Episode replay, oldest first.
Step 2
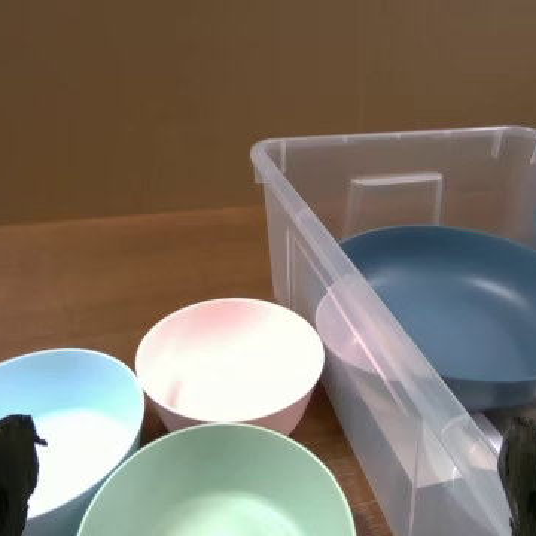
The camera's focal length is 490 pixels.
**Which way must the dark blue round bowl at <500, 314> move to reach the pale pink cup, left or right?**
Left.

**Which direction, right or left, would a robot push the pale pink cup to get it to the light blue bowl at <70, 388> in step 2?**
Left.

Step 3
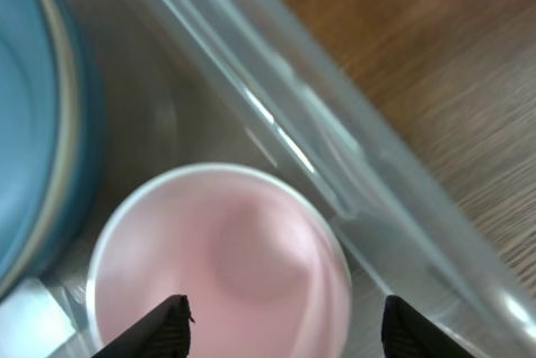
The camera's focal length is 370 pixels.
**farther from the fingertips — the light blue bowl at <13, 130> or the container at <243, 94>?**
The light blue bowl.

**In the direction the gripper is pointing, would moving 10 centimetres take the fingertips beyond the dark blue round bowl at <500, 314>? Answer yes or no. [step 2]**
No.

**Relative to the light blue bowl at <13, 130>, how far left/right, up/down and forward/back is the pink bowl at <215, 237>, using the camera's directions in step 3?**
Right 10.2 centimetres, then down 5.1 centimetres, then back 1.1 centimetres.

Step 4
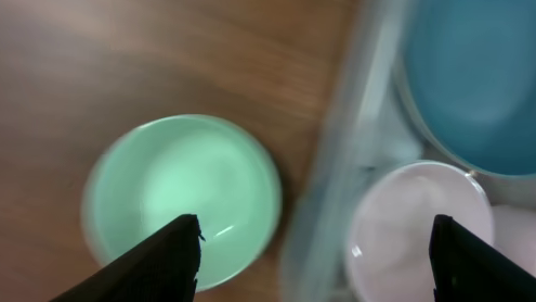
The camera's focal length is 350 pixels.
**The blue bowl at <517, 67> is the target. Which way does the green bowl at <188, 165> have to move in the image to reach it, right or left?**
Right.

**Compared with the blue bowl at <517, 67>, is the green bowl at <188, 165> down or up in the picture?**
Down.

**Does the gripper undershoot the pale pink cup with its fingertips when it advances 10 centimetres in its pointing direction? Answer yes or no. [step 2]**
Yes.

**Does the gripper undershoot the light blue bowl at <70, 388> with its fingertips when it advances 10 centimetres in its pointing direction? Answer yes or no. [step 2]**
Yes.

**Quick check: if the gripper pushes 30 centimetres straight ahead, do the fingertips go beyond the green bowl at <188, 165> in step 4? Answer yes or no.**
Yes.

